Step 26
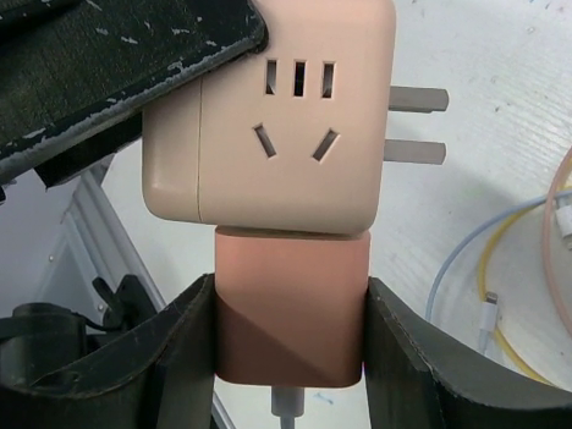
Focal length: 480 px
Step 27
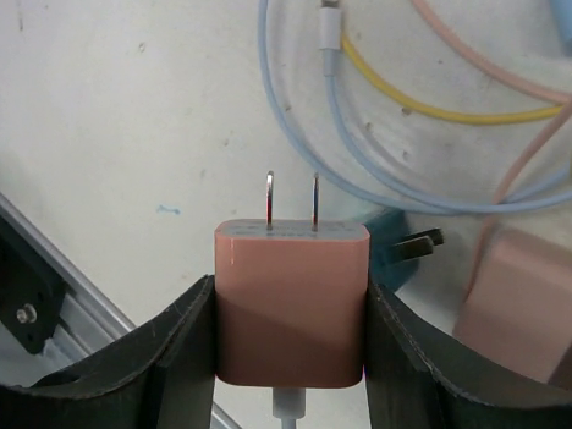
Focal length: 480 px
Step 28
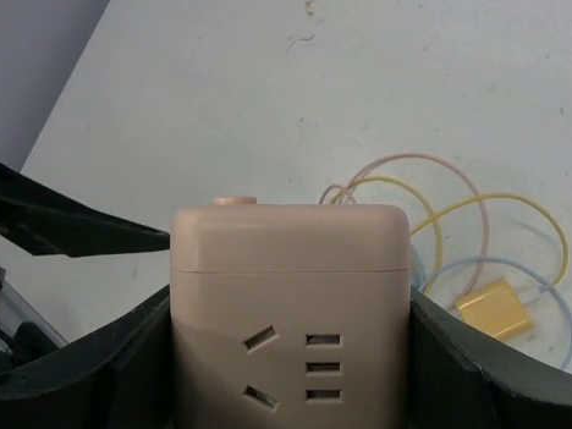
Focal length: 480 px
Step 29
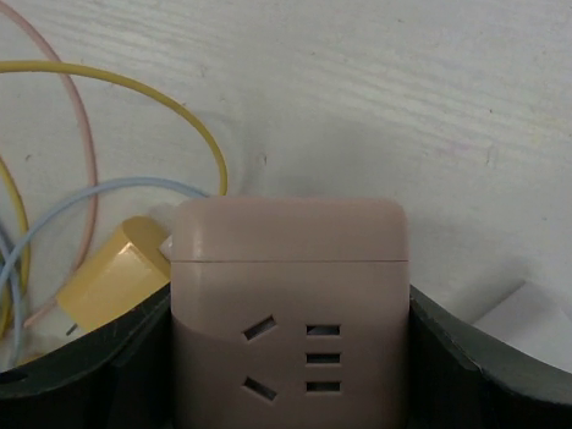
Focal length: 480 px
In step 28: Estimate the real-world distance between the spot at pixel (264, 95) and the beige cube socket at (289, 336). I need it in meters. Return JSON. {"result_m": 0.439}
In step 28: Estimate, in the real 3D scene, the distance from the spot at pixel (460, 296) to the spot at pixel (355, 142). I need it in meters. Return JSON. {"result_m": 0.172}
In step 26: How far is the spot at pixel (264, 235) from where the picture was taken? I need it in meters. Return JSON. {"result_m": 0.121}
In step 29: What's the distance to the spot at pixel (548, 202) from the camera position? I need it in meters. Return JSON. {"result_m": 0.185}
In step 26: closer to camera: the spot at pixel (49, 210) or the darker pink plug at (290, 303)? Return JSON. {"result": "darker pink plug at (290, 303)"}
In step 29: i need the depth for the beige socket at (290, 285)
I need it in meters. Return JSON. {"result_m": 0.108}
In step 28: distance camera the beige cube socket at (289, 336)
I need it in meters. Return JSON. {"result_m": 0.107}
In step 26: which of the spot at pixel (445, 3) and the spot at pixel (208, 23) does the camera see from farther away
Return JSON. {"result": "spot at pixel (445, 3)"}
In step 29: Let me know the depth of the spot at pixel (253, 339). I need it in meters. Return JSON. {"result_m": 0.108}
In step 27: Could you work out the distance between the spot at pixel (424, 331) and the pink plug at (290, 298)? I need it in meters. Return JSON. {"result_m": 0.039}
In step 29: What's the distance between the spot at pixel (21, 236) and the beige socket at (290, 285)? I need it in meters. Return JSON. {"result_m": 0.157}
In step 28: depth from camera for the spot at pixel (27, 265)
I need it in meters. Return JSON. {"result_m": 0.621}
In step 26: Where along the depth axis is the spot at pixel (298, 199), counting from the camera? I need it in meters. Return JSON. {"result_m": 0.110}
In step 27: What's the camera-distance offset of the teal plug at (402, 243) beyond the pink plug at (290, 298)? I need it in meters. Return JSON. {"result_m": 0.051}
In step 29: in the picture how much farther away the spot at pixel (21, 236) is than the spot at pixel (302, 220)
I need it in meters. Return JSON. {"result_m": 0.103}
